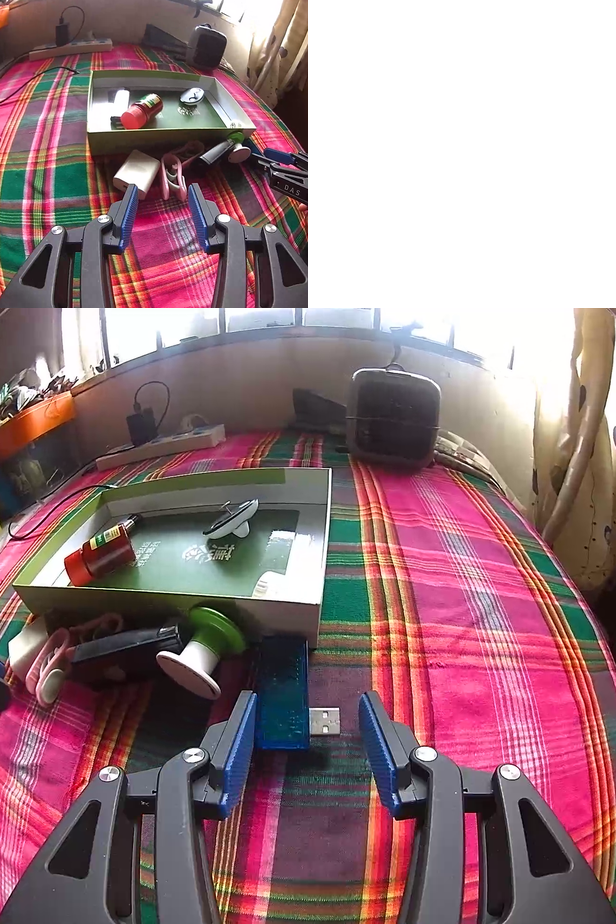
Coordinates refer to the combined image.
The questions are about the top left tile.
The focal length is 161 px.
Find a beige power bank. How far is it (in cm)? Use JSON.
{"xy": [138, 173], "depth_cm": 14.4}
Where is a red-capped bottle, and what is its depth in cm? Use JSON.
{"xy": [142, 112], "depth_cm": 18.6}
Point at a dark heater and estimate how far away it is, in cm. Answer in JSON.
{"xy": [206, 47], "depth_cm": 38.6}
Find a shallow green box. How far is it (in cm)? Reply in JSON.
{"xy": [100, 84], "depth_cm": 24.3}
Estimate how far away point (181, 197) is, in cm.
15.2
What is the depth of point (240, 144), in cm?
20.5
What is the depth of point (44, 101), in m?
0.20
